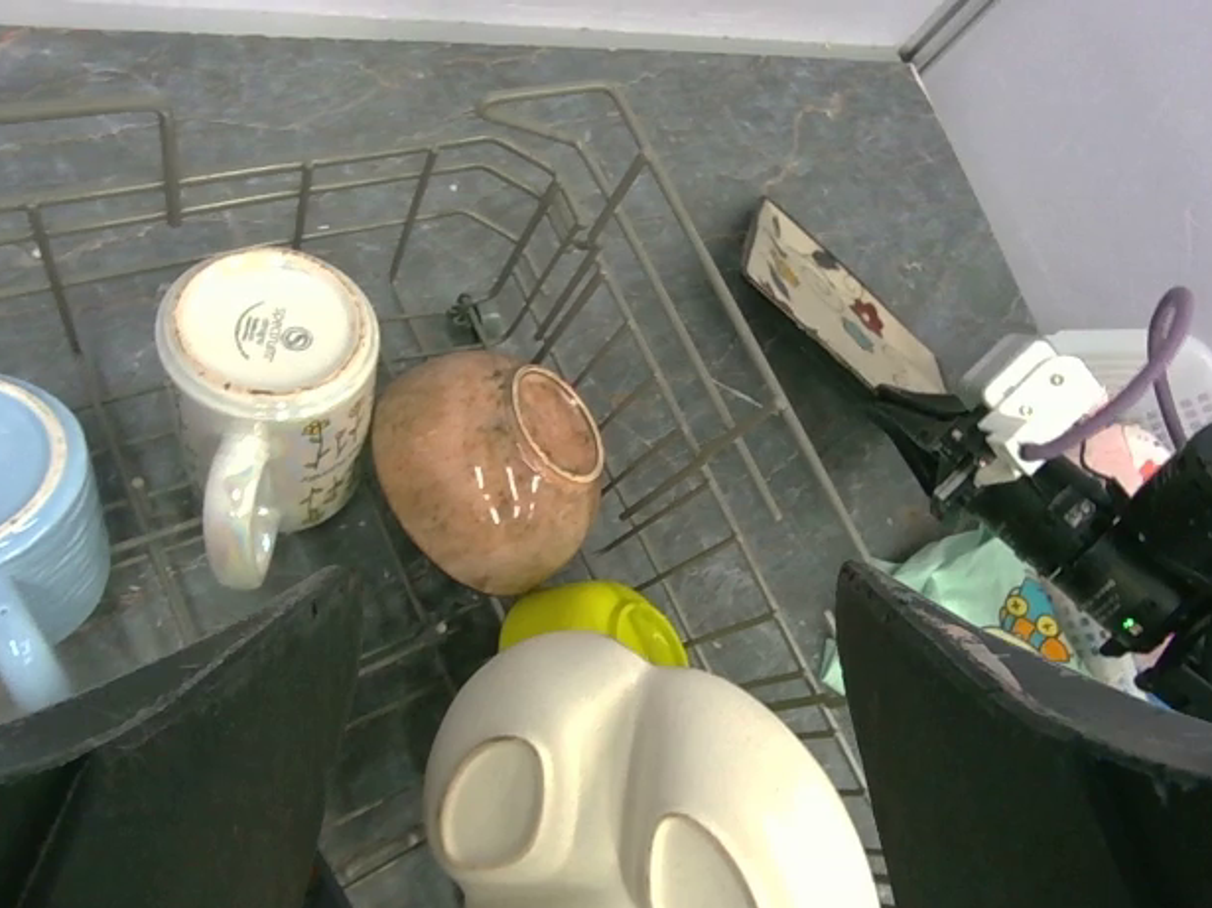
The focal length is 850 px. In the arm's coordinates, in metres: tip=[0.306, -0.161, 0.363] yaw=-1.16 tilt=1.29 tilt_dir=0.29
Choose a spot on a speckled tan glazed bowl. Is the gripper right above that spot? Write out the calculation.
Speckled tan glazed bowl: at (485, 432)
Spot straight below the gripper: (334, 742)
Offset right in the picture ≈ 0.035 m
Offset up in the picture ≈ 0.126 m
Picture right, in the arm's axes = (cos(yaw), sin(yaw)) = (cos(-1.16), sin(-1.16)) = (0.399, -0.917)
Picture up, in the arm's axes = (-sin(yaw), cos(yaw)) = (0.917, 0.399)
Move = offset right * picture right + offset up * picture up = 0.035 * (0.399, -0.917) + 0.126 * (0.917, 0.399) = (0.130, 0.018) m
Goal = tip + move = (0.306, -0.161) + (0.130, 0.018) = (0.436, -0.143) m
Distance to move = sqrt(0.130^2 + 0.018^2) = 0.131 m
Lined up (within 0.02 m)? 0.131 >= 0.02, so no
